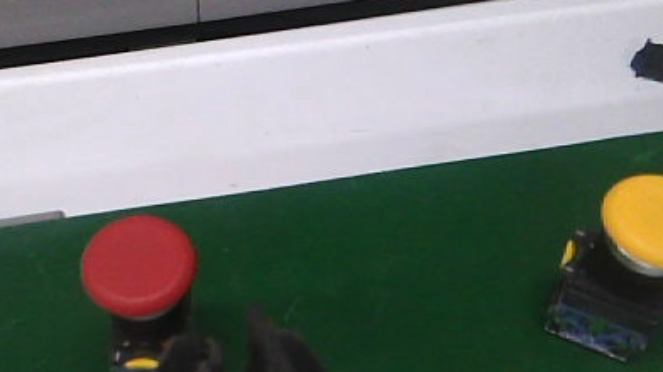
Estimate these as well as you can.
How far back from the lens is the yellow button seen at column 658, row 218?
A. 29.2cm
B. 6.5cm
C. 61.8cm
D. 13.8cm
A
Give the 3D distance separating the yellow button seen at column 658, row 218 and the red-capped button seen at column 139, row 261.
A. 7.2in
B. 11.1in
A
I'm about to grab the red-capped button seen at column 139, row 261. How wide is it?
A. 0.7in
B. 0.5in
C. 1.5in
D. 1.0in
C
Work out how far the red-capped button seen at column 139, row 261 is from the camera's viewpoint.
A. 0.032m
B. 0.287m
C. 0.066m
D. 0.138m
B
